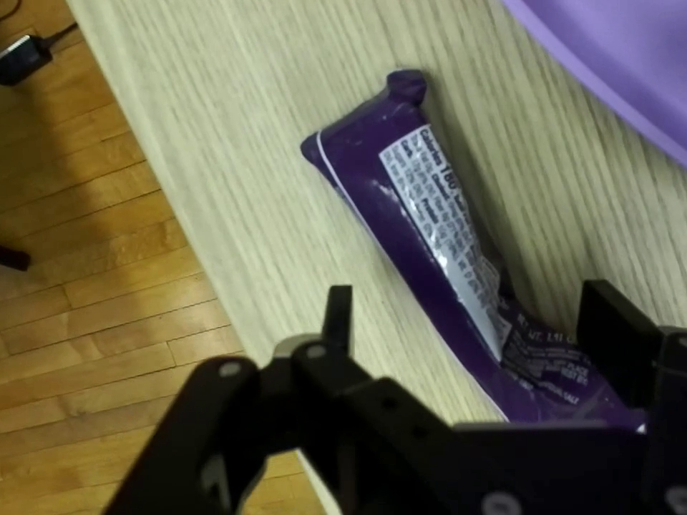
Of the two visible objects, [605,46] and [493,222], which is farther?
[493,222]

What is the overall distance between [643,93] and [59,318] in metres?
1.270

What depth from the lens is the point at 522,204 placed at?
17.7cm

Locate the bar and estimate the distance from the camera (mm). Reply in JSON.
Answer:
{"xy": [403, 214], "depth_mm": 157}

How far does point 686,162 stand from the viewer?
0.130 meters

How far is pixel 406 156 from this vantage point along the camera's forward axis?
15.5 cm

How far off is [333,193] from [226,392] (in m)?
0.100

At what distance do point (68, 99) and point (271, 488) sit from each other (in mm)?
915

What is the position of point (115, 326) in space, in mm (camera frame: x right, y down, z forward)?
(-490, 149, 1158)

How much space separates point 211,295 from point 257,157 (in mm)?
928

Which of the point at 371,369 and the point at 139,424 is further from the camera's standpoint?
the point at 139,424

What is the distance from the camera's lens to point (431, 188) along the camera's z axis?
0.156m

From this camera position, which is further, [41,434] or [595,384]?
[41,434]

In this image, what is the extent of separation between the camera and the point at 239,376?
111mm

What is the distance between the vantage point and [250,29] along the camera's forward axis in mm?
181

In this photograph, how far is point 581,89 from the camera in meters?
0.163

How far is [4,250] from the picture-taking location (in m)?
1.138

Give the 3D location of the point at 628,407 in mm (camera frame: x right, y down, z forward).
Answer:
(74, 39, 132)
